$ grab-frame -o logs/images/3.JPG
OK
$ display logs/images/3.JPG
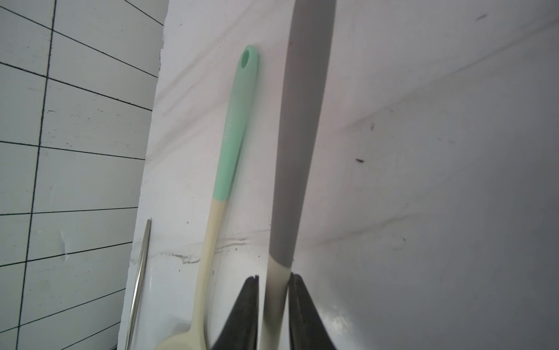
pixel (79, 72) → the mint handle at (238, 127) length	287 mm
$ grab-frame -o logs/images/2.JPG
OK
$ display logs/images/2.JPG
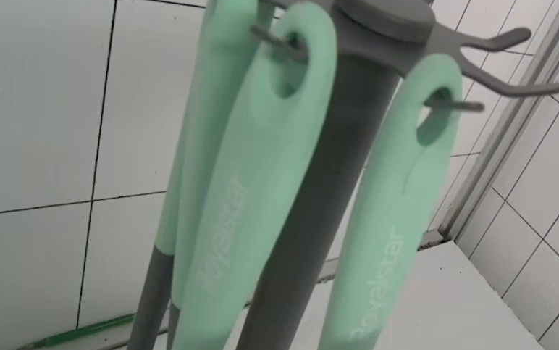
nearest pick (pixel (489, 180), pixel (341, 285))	pixel (341, 285)
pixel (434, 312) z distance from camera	593 mm
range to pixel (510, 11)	499 mm
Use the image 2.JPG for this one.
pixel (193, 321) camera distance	134 mm
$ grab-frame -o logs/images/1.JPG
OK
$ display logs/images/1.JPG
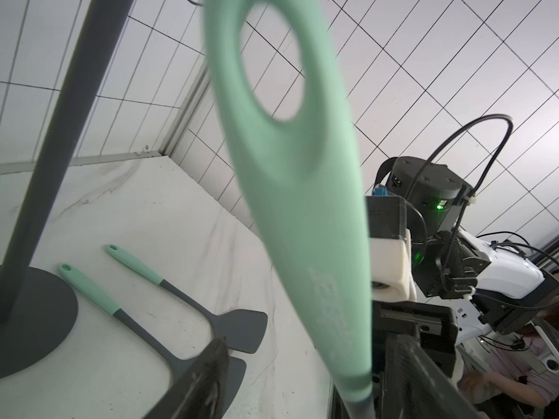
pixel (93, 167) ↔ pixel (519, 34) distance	972 mm
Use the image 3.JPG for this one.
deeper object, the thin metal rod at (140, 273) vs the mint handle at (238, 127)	the thin metal rod
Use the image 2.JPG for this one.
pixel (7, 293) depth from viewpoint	462 mm
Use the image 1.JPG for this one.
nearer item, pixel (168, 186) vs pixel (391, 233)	pixel (391, 233)
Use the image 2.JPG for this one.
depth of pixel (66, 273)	477 mm
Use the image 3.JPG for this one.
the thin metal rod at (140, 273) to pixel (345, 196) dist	271 mm
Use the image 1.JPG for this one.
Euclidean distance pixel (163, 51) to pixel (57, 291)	471 mm
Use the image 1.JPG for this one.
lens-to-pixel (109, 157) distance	646 mm
